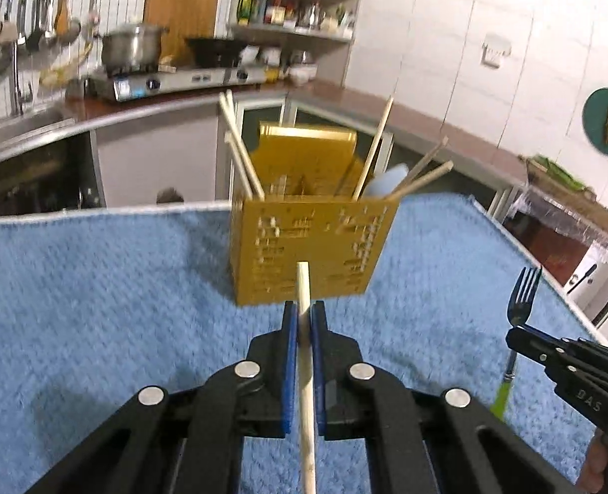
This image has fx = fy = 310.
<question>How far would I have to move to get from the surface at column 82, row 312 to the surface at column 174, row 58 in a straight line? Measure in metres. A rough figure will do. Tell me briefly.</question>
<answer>Just about 1.51 m.</answer>
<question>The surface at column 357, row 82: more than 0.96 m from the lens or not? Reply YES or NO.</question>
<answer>YES</answer>
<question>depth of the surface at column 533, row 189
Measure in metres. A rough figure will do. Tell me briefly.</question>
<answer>Depth: 0.92 m.</answer>
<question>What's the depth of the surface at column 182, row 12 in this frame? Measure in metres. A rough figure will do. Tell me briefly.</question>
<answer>1.13 m or so.</answer>
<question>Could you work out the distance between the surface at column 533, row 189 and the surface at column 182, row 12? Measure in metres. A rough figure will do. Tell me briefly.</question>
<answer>Around 1.80 m.</answer>
